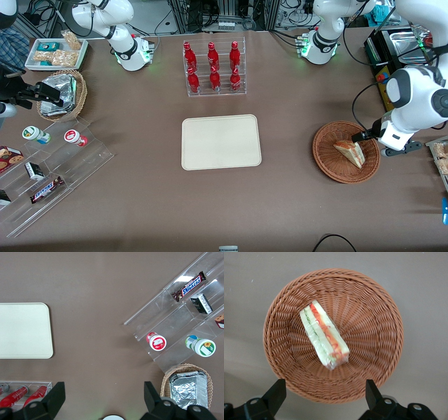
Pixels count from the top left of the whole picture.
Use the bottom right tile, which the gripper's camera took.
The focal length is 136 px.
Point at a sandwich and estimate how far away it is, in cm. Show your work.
Position in the image: (323, 336)
Endpoints: (310, 342), (336, 327)
Size in the image = √((336 − 310)² + (342 − 327)²) = 30 px
Actual size ≈ 5.2 cm
Distance = focal length × actual size / size in the image = 136 × 5.2 / 30 = 23.6 cm
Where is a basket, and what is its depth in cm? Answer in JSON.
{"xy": [375, 322], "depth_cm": 31.8}
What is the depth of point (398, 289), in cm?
31.0
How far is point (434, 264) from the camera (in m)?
0.30
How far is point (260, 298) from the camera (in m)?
0.32
